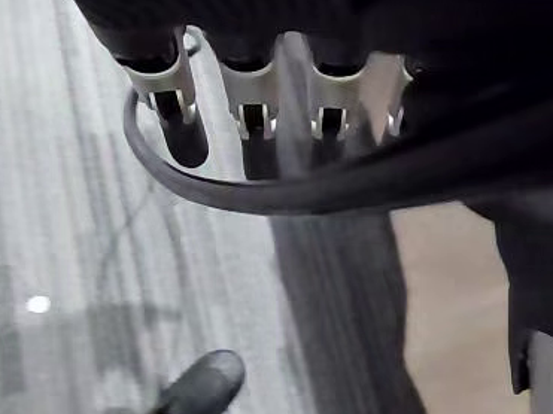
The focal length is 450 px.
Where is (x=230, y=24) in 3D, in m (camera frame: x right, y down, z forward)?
(-0.007, -0.031, 0.083)

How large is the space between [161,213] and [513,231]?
1.937ft

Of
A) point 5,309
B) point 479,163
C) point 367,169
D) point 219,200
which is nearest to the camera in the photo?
point 479,163

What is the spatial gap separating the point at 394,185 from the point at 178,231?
56.3cm

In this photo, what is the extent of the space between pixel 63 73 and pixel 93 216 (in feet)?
0.673

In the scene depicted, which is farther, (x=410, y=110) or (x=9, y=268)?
(x=9, y=268)

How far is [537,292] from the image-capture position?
6.4 centimetres

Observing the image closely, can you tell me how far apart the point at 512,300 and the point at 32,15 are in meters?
0.771

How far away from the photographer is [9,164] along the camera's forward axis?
623 mm

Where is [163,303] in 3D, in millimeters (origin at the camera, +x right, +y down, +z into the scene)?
(-140, 122, 586)

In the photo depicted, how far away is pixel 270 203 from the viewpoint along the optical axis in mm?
128

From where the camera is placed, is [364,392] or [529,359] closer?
[529,359]

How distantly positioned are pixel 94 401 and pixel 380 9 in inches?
22.87

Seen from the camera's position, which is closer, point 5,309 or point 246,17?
point 246,17

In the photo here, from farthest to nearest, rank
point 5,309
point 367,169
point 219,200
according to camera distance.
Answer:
point 5,309 > point 219,200 > point 367,169

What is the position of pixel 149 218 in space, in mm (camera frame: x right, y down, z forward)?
(-162, 16, 620)

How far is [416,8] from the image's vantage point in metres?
0.056

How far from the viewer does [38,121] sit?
64.6 centimetres

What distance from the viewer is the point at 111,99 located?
669mm

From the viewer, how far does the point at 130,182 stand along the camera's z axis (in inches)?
24.91

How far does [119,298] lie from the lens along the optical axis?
0.582m

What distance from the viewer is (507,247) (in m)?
0.066

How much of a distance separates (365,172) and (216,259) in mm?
543
